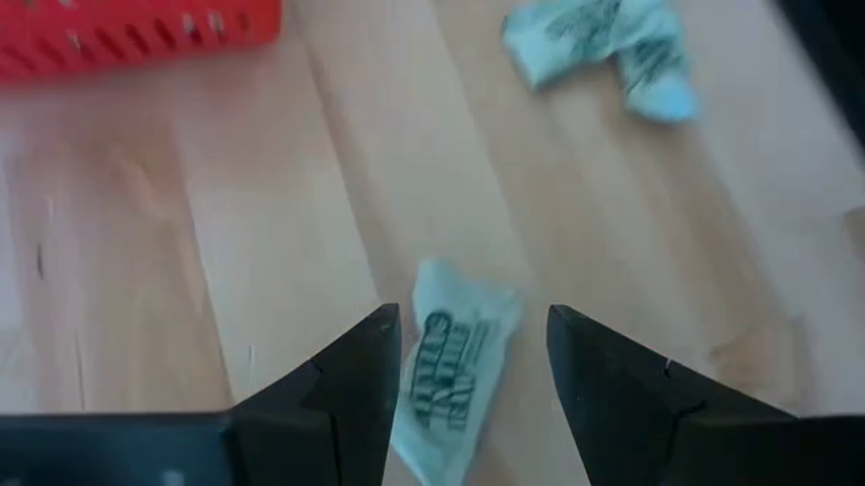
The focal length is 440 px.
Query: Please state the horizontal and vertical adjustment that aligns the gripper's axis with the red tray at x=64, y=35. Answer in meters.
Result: Go 0.105 m to the left and 0.068 m up.
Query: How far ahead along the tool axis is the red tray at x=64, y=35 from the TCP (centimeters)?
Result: About 2.5 cm.
